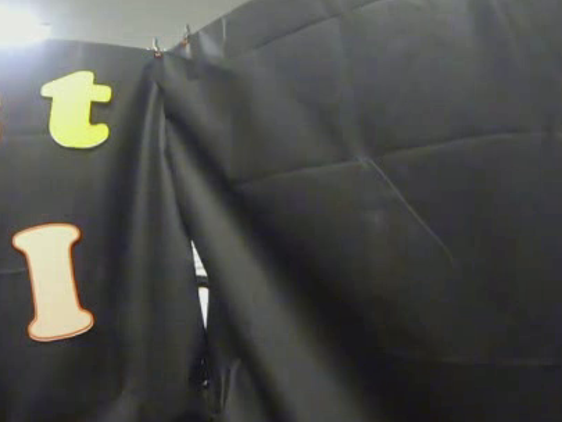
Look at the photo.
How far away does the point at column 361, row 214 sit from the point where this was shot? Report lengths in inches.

Approximately 27.6 in.

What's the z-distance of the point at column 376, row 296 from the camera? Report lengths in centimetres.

The camera is 67.5 cm from the point at column 376, row 296.

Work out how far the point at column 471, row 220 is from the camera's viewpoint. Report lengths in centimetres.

About 58.4 cm.

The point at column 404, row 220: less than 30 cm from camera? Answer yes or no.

No.

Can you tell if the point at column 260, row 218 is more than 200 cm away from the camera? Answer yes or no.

No.

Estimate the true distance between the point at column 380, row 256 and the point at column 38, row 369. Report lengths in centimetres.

That's roughly 76.9 cm.

